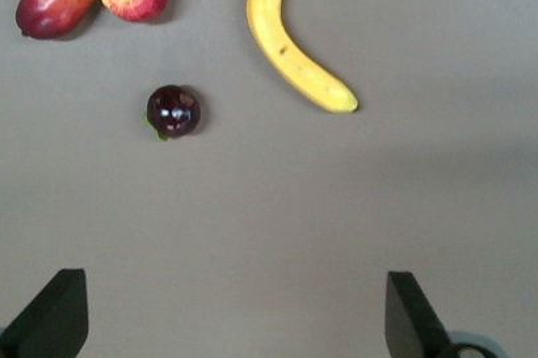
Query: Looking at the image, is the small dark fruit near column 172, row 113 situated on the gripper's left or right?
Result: Left
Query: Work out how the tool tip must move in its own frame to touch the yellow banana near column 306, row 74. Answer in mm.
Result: 52 mm right, 62 mm up and 401 mm forward
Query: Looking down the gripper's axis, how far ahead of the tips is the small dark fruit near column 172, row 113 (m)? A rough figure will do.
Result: 0.40 m
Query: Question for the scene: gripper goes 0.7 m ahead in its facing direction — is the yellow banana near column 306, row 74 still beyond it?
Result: No
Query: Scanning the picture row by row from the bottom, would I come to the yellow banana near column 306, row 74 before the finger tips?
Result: No
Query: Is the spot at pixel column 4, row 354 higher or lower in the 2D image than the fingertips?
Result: Lower
